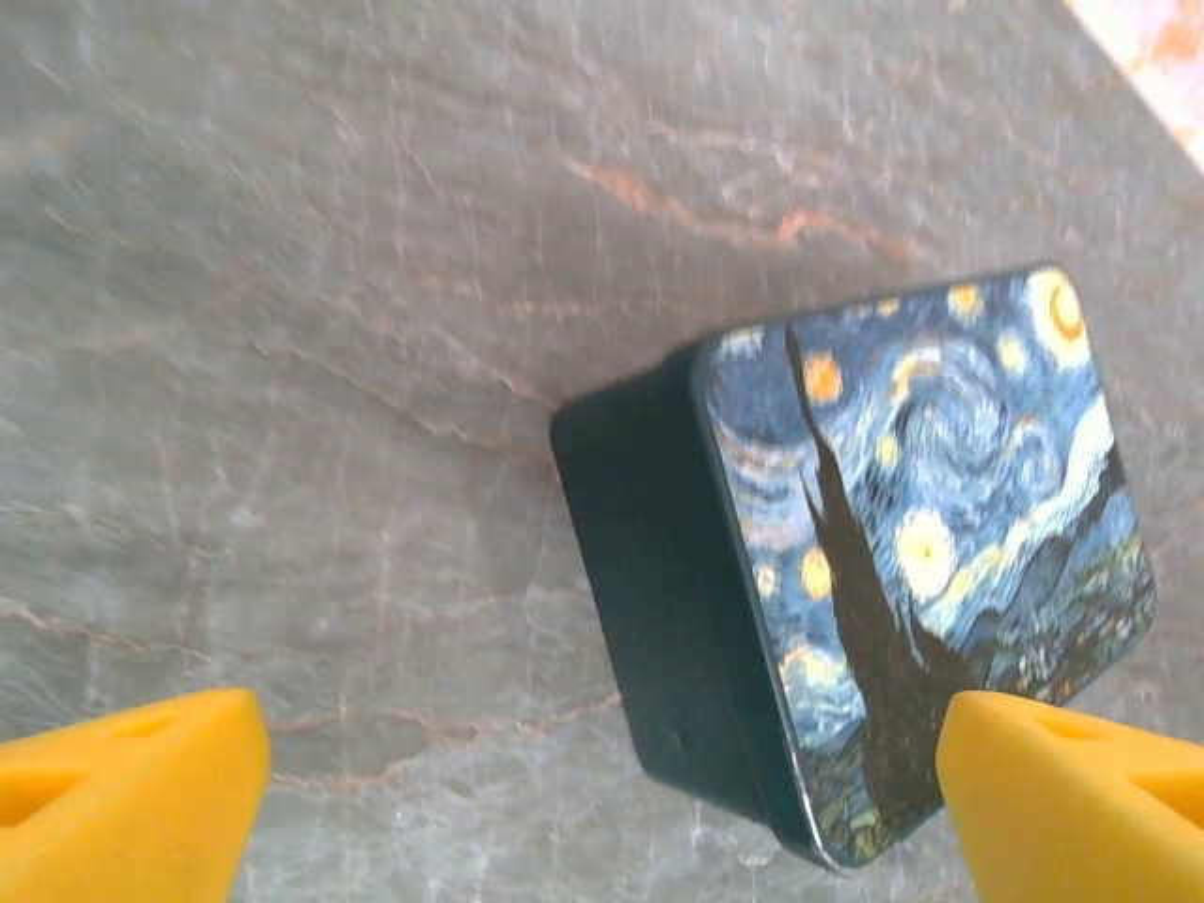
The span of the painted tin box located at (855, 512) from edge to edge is 0.124 m.
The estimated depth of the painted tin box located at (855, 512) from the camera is 0.181 m.
